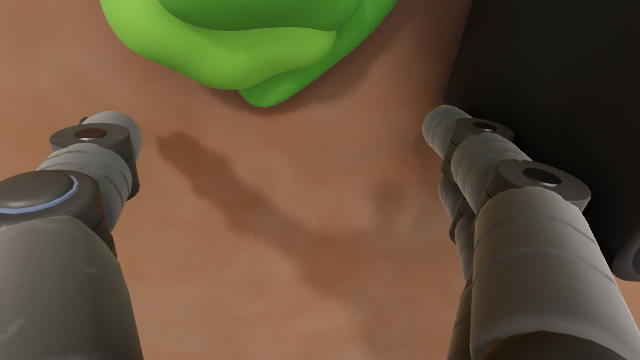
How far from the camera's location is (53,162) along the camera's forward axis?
0.329ft

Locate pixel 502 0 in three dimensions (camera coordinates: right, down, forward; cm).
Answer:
(7.7, -7.6, 14.2)

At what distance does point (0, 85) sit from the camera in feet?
0.570

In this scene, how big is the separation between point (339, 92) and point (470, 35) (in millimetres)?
71

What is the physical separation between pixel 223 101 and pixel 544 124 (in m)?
0.151

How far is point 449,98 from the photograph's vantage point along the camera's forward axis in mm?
183

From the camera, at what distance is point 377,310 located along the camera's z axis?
286 mm

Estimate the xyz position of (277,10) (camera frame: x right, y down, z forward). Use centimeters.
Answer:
(-1.2, -4.9, 9.7)

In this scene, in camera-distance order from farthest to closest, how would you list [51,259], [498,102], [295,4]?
[498,102] > [295,4] > [51,259]

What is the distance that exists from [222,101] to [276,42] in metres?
0.079

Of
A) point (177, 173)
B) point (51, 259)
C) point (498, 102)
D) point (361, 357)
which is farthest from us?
point (361, 357)

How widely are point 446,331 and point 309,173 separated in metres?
0.211

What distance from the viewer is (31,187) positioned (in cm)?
8.0

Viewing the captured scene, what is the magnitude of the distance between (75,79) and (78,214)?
0.428 feet

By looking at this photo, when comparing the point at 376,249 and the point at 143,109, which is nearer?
the point at 143,109

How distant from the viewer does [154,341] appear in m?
0.284

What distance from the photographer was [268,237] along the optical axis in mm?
237

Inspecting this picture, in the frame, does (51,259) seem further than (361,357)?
No

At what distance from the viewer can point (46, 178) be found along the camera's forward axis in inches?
3.31

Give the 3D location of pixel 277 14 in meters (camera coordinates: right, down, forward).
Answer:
(-0.013, -0.049, 0.100)

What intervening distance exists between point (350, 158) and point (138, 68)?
127 millimetres

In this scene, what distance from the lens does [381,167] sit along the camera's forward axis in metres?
0.216

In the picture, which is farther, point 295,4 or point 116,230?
point 116,230
